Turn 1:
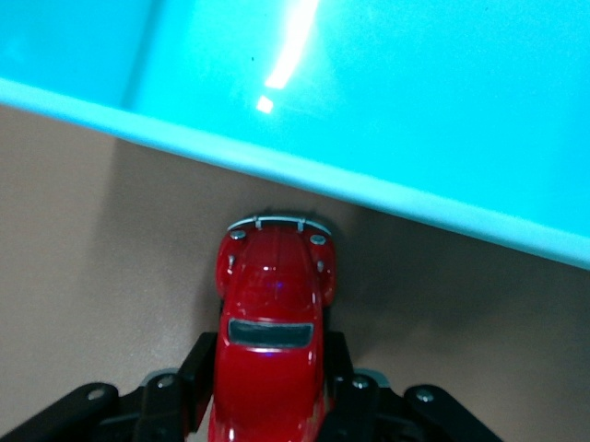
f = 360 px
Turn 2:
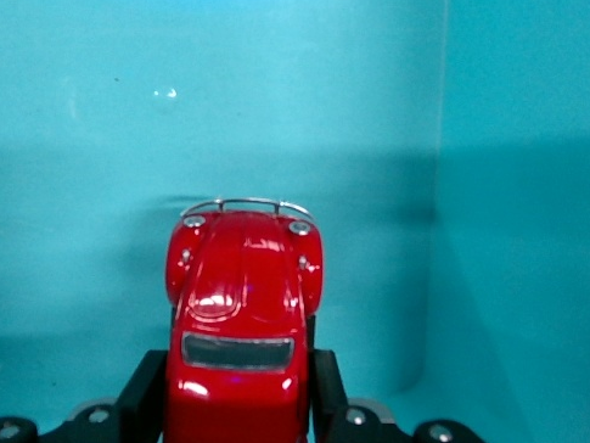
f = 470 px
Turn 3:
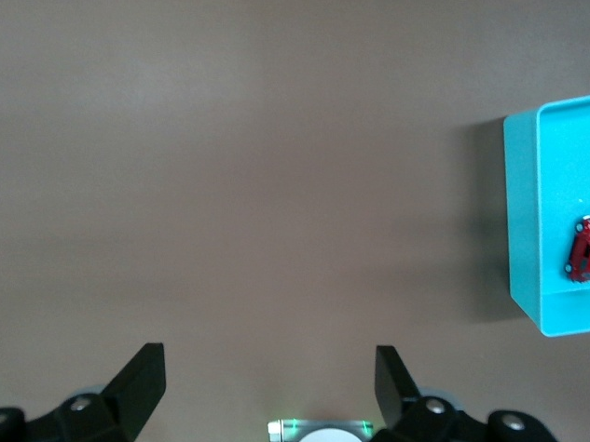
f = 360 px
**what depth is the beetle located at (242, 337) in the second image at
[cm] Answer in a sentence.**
The z-distance from the camera to the beetle located at (242, 337) in the second image is 12.3 cm.

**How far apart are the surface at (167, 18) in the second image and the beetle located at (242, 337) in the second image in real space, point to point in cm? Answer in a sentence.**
The 3D distance between the surface at (167, 18) in the second image and the beetle located at (242, 337) in the second image comes to 10.8 cm.

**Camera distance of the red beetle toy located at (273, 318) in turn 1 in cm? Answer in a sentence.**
The camera's distance to the red beetle toy located at (273, 318) in turn 1 comes out to 11.6 cm.

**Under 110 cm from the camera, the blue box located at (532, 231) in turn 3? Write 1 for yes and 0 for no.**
1

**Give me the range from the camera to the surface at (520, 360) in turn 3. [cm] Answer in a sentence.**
The camera sees the surface at (520, 360) in turn 3 at a depth of 62.9 cm.

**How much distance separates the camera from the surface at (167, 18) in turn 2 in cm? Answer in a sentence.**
The camera's distance to the surface at (167, 18) in turn 2 comes out to 15.5 cm.

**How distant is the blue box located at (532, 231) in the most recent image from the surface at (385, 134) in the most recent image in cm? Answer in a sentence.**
distance from the surface at (385, 134) in the most recent image to the blue box located at (532, 231) in the most recent image is roughly 24.7 cm

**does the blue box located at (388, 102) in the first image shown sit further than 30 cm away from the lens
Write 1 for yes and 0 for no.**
0

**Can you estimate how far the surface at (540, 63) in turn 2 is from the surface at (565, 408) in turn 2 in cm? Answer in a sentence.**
The surface at (540, 63) in turn 2 lies at a distance from the surface at (565, 408) in turn 2 of about 11.1 cm.

